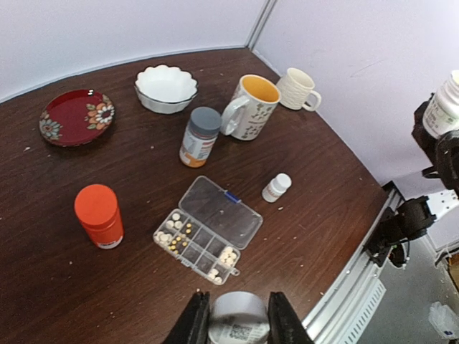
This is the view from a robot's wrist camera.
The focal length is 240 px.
- width of the small capped bottle at <277, 187>? Answer in a sentence.
- The real width of the small capped bottle at <277, 187> is roughly 3 cm.
- Which is farther away in this picture, the dark table at <323, 172> or the orange-red bottle at <97, 216>? Answer in a sentence.
- Between the dark table at <323, 172> and the orange-red bottle at <97, 216>, the greater distance from the camera belongs to the dark table.
- Of the pills at <228, 256> and the small capped bottle at <277, 187>, which is a longer way from the camera? Answer in a sentence.
- Given the pills at <228, 256> and the small capped bottle at <277, 187>, the farther one from the lens is the small capped bottle.
